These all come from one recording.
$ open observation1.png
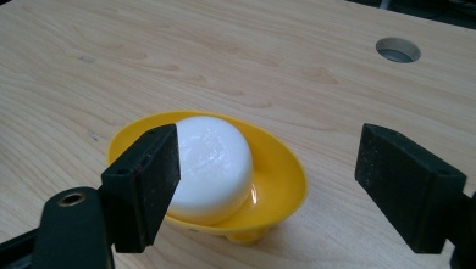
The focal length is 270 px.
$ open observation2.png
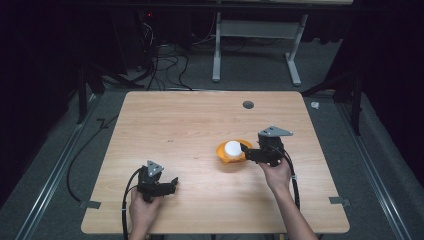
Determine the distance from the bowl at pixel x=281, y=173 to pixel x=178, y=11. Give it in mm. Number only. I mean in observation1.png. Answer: 310
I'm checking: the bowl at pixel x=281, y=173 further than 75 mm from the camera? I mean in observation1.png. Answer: Yes.
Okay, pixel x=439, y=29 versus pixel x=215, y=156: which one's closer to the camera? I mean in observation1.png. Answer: pixel x=215, y=156
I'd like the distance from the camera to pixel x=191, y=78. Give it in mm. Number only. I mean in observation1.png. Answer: 291
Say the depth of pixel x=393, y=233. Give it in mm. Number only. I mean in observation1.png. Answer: 184
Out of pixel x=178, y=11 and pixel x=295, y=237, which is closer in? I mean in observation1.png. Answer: pixel x=295, y=237
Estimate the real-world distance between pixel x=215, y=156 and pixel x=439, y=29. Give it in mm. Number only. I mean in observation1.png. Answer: 350
